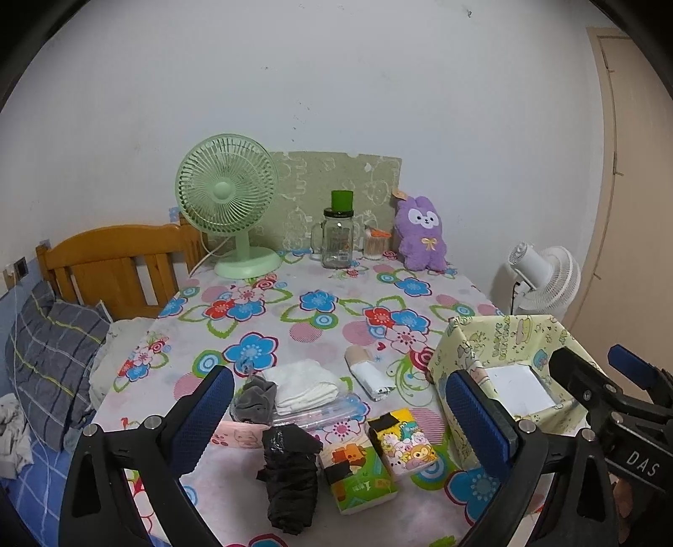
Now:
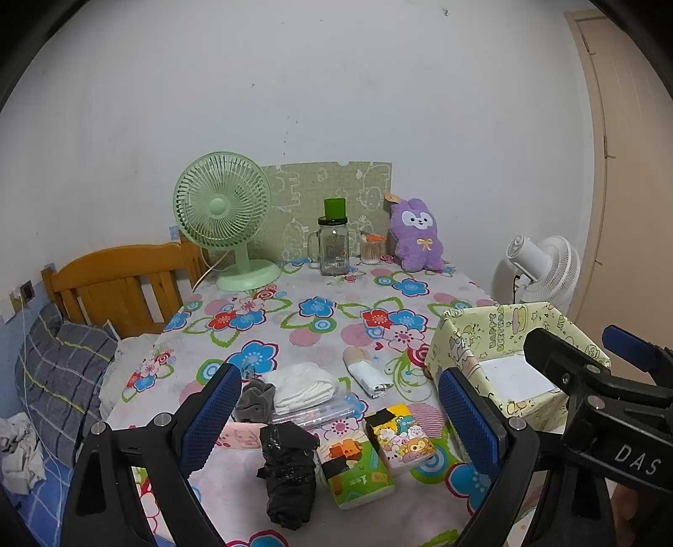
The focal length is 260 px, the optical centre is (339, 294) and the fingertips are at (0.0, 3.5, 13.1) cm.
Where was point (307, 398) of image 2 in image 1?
[310, 399]
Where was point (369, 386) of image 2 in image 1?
[373, 389]
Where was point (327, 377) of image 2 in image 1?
[331, 378]
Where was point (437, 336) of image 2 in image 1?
[444, 342]
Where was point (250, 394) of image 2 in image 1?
[252, 393]
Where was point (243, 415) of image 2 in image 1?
[244, 415]
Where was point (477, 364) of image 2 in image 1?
[486, 376]
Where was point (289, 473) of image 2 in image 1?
[291, 477]
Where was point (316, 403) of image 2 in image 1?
[319, 405]
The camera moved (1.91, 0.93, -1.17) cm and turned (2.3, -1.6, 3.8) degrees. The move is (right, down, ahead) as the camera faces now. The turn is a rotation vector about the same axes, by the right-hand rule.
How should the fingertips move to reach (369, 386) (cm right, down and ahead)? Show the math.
In image 1: (373, 389)
Lens distortion: small
Without the rotation = (373, 389) rotated by (-2.3, 1.6, -3.8) degrees = (388, 399)
Disparity in x = 388 - 369 = 19 px
Pixels from centre = 388 - 339 = 49 px
Depth = (focal length * move right - pixels from centre * move ahead) / disparity = (260 * 1.91 - 49 * (-1.17)) / 19 = (496.6 - (-57.33)) / 19 = 553.93 / 19 = 29.2 cm
Right of the camera ~ 3.6 cm
Down from the camera ~ 11.0 cm
From the fingertips = (right, down, depth) - fingertips = (3.6, 11.0, 29.2) - (0.0, 3.5, 13.1) = (3.6, 7.5, 16.1) cm
Between the fingers? no
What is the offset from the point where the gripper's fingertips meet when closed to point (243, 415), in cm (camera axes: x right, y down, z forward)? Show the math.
In image 1: (244, 415)
Lens distortion: large, but it mostly cancels out here
Without the rotation = (244, 415) rotated by (-2.3, 1.6, -3.8) degrees = (259, 433)
Disparity in y = 433 - 415 = 18 px
Pixels from centre = 433 - 294 = 139 px
Depth = (focal length * move down - pixels from centre * move ahead) / disparity = (260 * 0.93 - 139 * (-1.17)) / 18 = (241.8 - (-162.63)) / 18 = 404.43 / 18 = 22.5 cm
Right of the camera ~ -9.5 cm
Down from the camera ~ 12.0 cm
From the fingertips = (right, down, depth) - fingertips = (-9.5, 12.0, 22.5) - (0.0, 3.5, 13.1) = (-9.5, 8.5, 9.4) cm
Between the fingers? no
